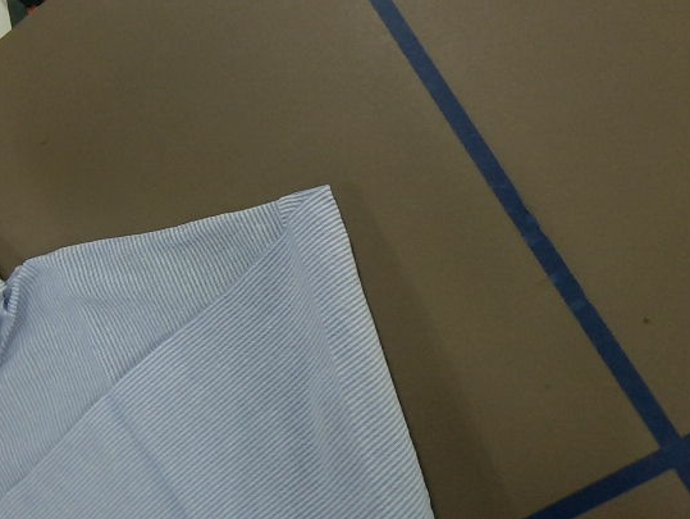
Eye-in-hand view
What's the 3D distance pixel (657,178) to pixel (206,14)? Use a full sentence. Measured in 3D, the distance from pixel (657,178) to pixel (206,14) is 257 mm.
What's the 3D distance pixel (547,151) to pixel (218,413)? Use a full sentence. Measured in 3D, the distance from pixel (547,151) to pixel (218,413) is 219 mm.
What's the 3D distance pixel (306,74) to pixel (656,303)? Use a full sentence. Measured in 3D, the distance from pixel (306,74) to pixel (656,303) is 211 mm.
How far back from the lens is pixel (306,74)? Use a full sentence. From the lens, pixel (306,74) is about 325 mm away.
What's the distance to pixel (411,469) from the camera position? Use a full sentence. The photo places pixel (411,469) at a depth of 280 mm.
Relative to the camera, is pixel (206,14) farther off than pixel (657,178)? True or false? True
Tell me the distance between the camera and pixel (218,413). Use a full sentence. The distance from the camera to pixel (218,413) comes out to 321 mm.
